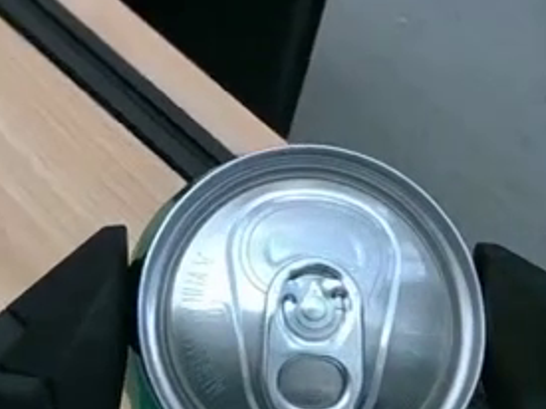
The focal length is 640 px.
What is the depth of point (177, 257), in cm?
9.5
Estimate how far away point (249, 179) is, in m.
0.099
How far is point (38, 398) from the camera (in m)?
0.064
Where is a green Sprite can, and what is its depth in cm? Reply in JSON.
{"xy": [310, 308], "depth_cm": 9.3}
